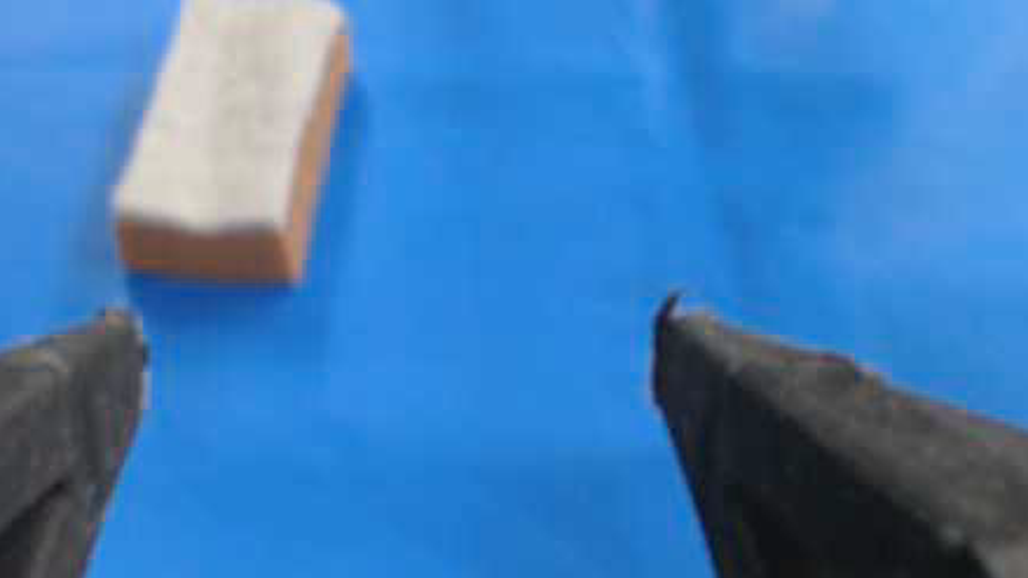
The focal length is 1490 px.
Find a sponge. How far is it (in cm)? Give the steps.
Position in the image: (221, 186)
Edge pixels: (146, 114), (329, 155)
Apparent size = √((329 − 146)² + (155 − 114)²) = 188 px
True size ≈ 6.3 cm
Depth = focal length × true size ÷ apparent size = 1490 × 6.3 ÷ 188 = 49.9 cm
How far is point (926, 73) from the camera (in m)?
0.521
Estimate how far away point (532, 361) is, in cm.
45.2
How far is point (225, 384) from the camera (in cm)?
45.5
